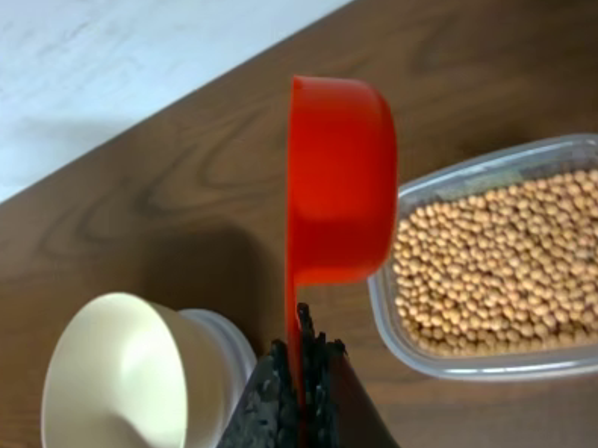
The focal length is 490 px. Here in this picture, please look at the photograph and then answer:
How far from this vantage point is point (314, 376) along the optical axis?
0.082 metres

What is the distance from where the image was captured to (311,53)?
0.461 meters

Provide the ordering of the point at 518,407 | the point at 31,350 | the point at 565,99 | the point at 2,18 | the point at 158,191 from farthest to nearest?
the point at 31,350 > the point at 158,191 > the point at 2,18 > the point at 565,99 > the point at 518,407

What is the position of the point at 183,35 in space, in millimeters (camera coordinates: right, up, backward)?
(-108, 177, -455)

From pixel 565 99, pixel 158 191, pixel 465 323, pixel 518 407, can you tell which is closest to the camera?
pixel 465 323

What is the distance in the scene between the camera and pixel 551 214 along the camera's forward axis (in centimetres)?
27.7

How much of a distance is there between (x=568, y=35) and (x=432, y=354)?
0.792ft

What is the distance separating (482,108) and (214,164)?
0.261 meters

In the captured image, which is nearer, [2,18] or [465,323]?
[465,323]

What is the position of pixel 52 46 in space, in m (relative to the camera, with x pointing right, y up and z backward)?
(-0.227, 0.164, -0.442)

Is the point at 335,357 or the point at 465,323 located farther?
the point at 465,323

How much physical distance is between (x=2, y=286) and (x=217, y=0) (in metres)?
0.515

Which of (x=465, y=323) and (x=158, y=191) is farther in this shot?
(x=158, y=191)

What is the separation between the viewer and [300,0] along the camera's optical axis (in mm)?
437

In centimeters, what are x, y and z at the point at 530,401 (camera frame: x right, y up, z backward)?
(14.4, -11.1, -30.9)

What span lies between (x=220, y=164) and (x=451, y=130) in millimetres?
231

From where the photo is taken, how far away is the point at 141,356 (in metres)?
0.436

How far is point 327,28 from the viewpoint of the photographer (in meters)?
0.456

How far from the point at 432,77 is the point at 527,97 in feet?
0.246

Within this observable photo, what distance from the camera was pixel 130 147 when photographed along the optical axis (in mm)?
580

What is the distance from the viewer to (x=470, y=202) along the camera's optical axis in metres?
0.302

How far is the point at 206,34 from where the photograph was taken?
45.8 cm

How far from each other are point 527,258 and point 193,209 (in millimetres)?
329
